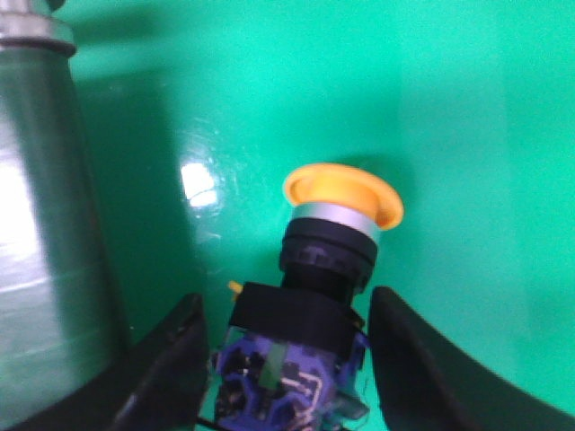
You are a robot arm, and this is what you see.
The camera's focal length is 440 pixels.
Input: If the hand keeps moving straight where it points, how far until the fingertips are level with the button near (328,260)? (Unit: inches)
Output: 0.3 in.
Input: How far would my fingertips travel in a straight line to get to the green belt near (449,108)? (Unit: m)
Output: 0.108 m.
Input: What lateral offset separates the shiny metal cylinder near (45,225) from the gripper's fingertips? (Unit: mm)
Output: 56 mm to the left.
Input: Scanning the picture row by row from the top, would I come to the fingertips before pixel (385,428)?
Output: Yes.
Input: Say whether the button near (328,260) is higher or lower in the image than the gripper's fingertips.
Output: Higher.
